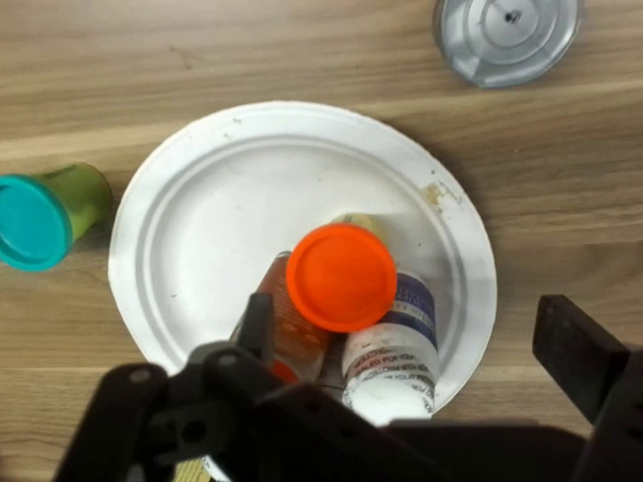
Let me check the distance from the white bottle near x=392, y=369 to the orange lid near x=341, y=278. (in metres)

0.046

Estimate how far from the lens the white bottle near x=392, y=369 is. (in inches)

8.0

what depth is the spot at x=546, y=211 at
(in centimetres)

25.2

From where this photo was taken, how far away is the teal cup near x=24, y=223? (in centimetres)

24.9

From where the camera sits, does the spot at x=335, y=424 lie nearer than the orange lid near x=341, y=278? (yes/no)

Yes.

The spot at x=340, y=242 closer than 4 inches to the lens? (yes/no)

No.

